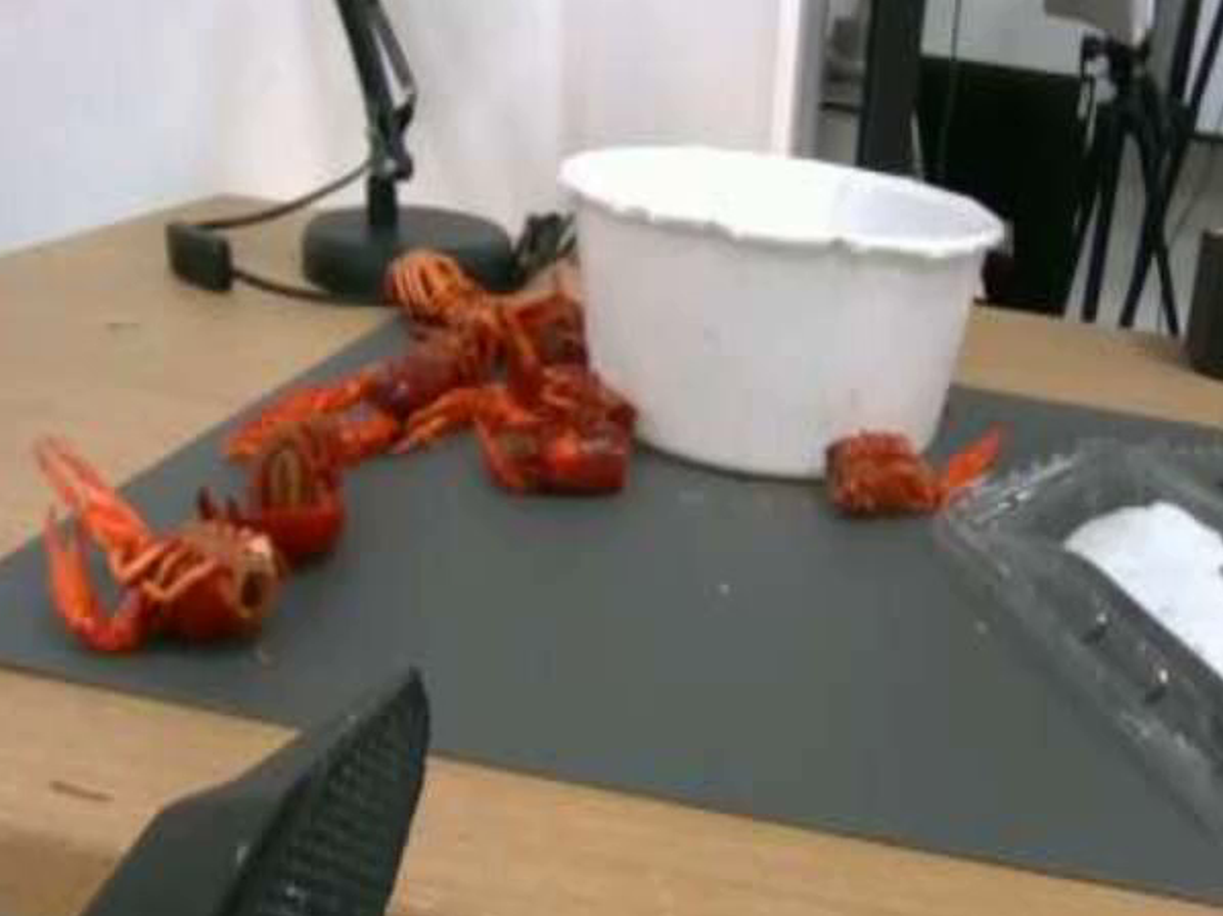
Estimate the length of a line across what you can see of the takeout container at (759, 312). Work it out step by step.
Physical span ≈ 18.0 cm
Edges: (584, 283), (957, 346)
Span in pixels = √((957 - 584)² + (346 - 283)²) = 378 px
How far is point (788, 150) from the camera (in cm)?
82.6
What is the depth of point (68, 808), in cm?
25.7
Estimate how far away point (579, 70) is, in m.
0.810
